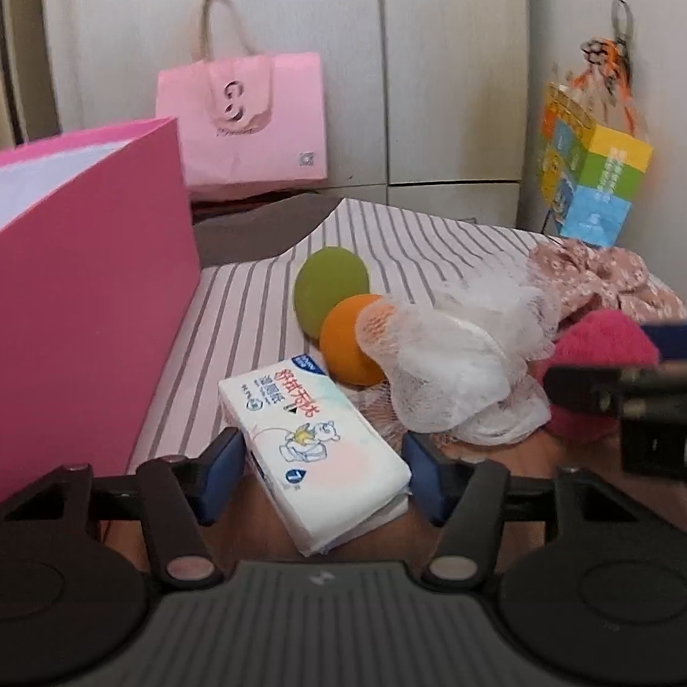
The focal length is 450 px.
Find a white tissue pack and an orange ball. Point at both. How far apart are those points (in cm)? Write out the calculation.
White tissue pack: pixel (314, 444), depth ≈ 14.7 cm
Orange ball: pixel (351, 348), depth ≈ 18.0 cm
Gap in the image plane ≈ 3.4 cm
Depth gap = 18.0 - 14.7 = 3.3 cm
Straight-line distance = √(gap in the image plane² + depth gap²) = √(3.4² + 3.3²) = 4.7 cm
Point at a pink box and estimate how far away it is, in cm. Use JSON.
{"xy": [14, 336], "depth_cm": 9.8}
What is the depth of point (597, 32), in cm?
56.0
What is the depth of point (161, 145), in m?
0.211
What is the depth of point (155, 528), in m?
0.070
